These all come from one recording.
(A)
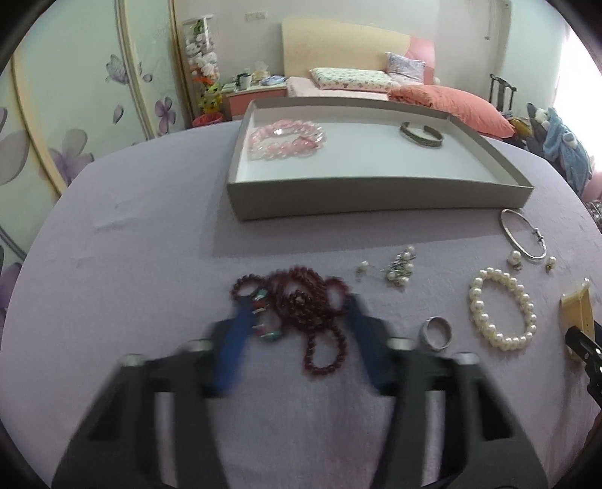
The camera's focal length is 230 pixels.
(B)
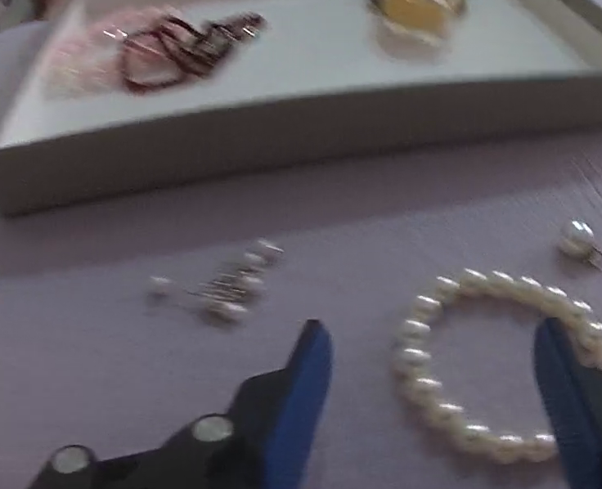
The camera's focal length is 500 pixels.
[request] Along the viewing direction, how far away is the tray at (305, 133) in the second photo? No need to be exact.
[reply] 186 millimetres
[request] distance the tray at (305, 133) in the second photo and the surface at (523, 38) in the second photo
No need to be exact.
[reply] 178 millimetres
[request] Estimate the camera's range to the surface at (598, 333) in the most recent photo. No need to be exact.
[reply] 137 millimetres
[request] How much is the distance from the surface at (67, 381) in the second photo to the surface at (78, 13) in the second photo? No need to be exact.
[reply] 260 millimetres
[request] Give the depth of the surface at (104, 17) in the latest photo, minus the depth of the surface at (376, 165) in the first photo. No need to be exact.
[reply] 90 millimetres
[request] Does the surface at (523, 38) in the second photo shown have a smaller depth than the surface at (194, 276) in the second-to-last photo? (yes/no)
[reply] no
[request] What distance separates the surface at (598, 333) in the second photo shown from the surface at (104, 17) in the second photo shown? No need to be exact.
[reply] 344 millimetres
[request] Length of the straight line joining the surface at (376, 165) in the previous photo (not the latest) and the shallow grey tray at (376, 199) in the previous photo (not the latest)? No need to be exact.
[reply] 76 millimetres
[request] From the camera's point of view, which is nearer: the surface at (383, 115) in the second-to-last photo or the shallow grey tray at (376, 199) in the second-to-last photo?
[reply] the shallow grey tray at (376, 199) in the second-to-last photo
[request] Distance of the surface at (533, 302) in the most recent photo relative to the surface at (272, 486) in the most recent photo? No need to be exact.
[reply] 111 millimetres
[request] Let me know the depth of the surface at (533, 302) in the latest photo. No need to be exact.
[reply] 149 millimetres
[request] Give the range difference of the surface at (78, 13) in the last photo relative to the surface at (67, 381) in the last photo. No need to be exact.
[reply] 151 millimetres
